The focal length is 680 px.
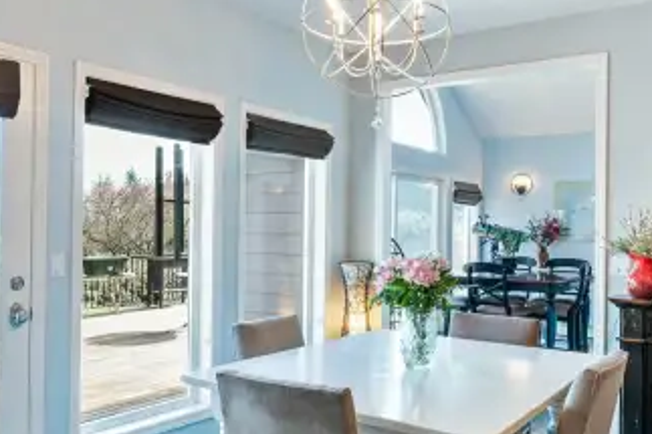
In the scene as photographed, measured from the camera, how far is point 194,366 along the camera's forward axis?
12.9 feet

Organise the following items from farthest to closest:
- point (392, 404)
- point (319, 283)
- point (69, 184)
point (319, 283), point (69, 184), point (392, 404)

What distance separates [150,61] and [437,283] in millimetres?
1964

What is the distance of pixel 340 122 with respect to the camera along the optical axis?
5.06 meters

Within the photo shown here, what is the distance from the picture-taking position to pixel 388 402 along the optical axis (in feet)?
7.14

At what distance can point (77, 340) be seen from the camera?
3263 mm

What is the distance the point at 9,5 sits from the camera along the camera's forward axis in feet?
9.70

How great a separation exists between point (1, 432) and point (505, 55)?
3.60 metres

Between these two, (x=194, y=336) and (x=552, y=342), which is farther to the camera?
(x=552, y=342)

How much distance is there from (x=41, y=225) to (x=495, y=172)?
7335 millimetres

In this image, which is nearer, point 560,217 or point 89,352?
point 89,352

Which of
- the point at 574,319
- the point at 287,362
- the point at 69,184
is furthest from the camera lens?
the point at 574,319

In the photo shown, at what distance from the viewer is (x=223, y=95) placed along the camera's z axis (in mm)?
4007

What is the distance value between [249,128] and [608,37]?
7.33 ft

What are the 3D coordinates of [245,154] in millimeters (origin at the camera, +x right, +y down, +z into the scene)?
(-497, -386, 4211)

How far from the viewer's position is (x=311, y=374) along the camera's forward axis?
2.53m

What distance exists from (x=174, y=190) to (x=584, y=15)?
2677mm

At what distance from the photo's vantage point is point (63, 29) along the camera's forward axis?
3.17 metres

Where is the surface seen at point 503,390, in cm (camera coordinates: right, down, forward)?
(62, 60, 235)

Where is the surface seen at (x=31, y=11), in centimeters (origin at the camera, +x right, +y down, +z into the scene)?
(-131, -91, 304)

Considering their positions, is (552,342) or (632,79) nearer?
(632,79)

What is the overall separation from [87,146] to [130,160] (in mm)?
289

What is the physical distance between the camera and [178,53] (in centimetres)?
373
